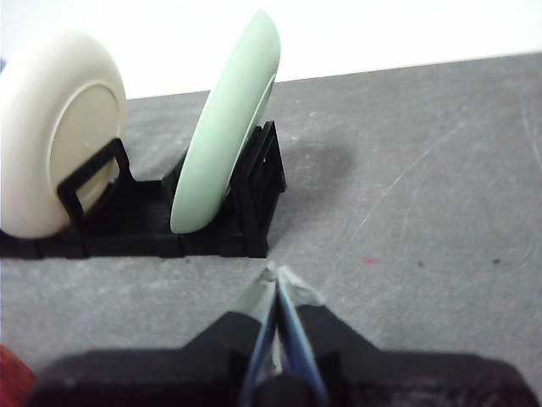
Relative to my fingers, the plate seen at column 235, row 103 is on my left.
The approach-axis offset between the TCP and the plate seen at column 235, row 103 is 0.14 metres.
